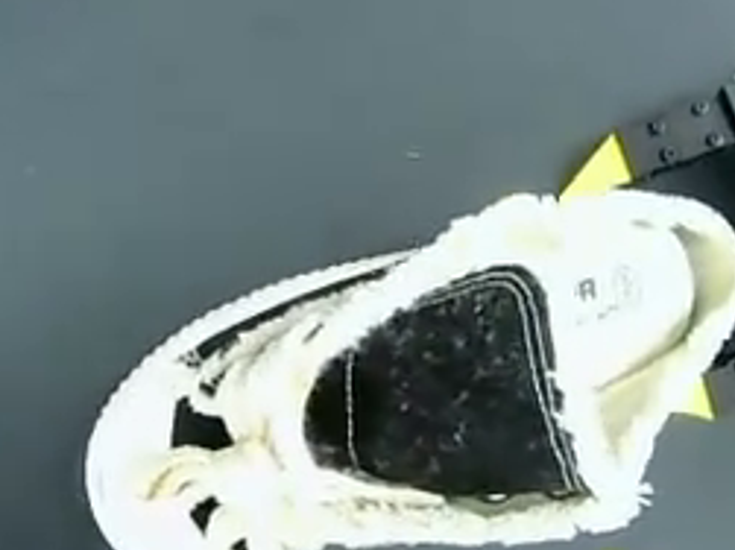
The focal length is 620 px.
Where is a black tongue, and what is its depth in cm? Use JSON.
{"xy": [440, 402], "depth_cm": 15.4}
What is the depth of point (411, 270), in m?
0.153
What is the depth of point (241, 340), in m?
0.193
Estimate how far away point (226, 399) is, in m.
0.179
